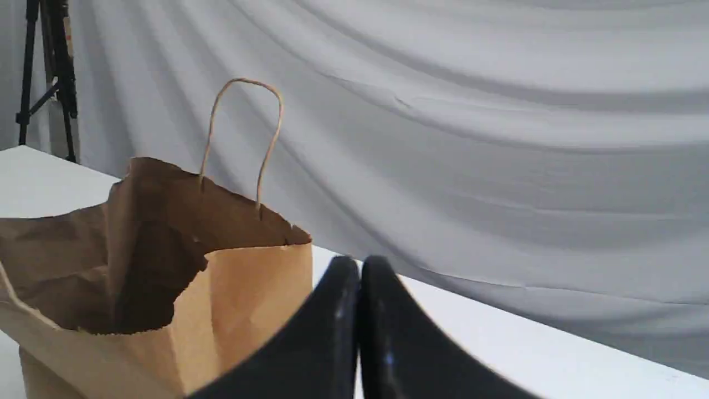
Along the viewing direction, how far away is the spot at (123,193), in centimeters? 41.1 centimeters
Identify whichever of the spot at (417,380) and the spot at (380,39) lies farther from the camera. the spot at (380,39)
How far off is the spot at (417,380) from the spot at (563,95), in centimeters? 111.0 centimeters
Of the spot at (466,77) and the spot at (76,124), which is a longer way from the camera? the spot at (76,124)
Distance between the spot at (76,124) and the spot at (380,39) please
Report lengths in centimeters. 98.8 centimeters
How far from the spot at (522,91) is the spot at (123,193), in centimeters? 89.7 centimeters
